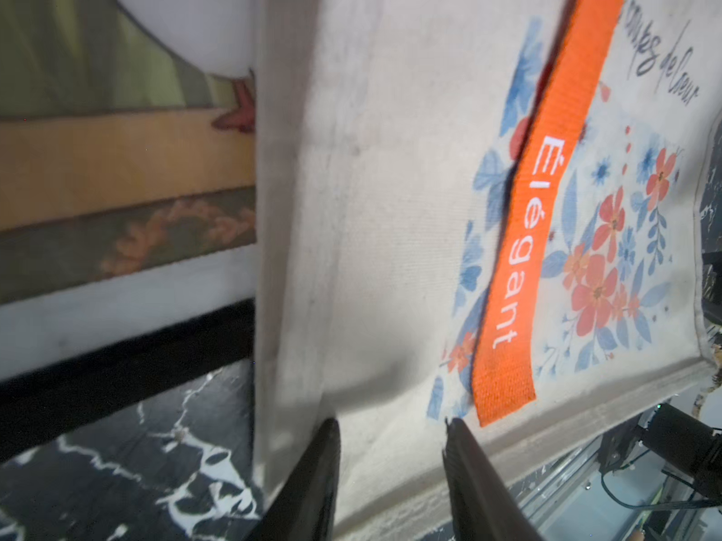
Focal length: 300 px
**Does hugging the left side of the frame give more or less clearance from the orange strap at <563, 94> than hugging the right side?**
more

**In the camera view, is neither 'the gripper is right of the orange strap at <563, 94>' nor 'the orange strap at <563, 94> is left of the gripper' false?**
no

